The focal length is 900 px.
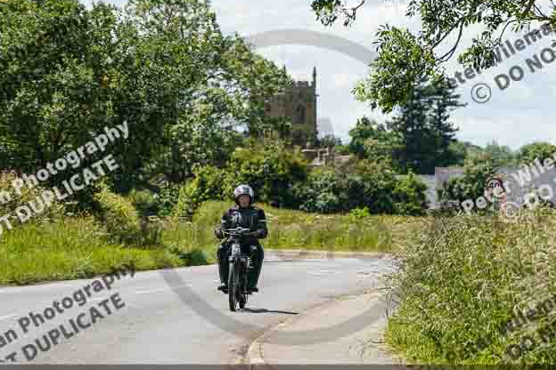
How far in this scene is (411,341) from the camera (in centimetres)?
1070

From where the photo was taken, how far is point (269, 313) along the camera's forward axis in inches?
618

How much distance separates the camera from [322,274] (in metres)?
25.4

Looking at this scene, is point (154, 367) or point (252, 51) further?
point (252, 51)

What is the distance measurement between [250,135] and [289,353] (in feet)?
179

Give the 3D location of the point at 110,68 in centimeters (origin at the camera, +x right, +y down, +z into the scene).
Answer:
(-533, -369, 2870)

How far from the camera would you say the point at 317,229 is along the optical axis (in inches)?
1593

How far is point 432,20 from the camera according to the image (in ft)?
48.0

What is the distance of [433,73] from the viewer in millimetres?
14629

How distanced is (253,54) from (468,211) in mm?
57523

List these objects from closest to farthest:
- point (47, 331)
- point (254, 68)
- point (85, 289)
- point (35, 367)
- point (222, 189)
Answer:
point (35, 367) → point (47, 331) → point (85, 289) → point (222, 189) → point (254, 68)

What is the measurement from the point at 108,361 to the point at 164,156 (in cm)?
4767

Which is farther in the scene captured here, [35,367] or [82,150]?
[82,150]

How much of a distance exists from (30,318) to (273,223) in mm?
29624

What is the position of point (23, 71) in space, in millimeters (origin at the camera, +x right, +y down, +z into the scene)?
(-7651, -3418, 27241)

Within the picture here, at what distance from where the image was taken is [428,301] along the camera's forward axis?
35.2ft

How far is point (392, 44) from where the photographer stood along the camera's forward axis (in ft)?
48.0

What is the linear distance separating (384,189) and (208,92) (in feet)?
54.8

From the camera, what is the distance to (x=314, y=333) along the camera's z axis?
1273 cm

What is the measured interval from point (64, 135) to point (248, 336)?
17518 millimetres

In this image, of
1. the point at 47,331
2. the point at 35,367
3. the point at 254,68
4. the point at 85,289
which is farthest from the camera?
the point at 254,68

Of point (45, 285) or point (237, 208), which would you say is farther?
point (45, 285)

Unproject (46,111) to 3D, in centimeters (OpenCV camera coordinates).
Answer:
(-677, -215, 2651)
